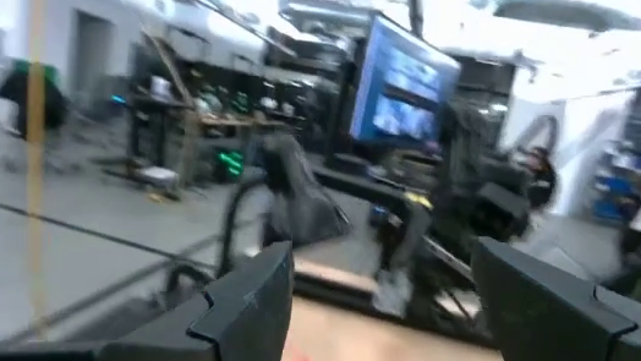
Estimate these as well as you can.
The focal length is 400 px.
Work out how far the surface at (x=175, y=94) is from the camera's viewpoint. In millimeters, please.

Approx. 4111 millimeters.

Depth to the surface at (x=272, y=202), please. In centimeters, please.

Approx. 52 centimeters.

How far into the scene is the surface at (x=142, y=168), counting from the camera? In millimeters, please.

Approx. 4183 millimeters.

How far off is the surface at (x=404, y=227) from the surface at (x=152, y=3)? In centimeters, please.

Approx. 534 centimeters.

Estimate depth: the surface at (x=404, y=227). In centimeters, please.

Approx. 42 centimeters.

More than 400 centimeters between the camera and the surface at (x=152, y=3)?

Yep.

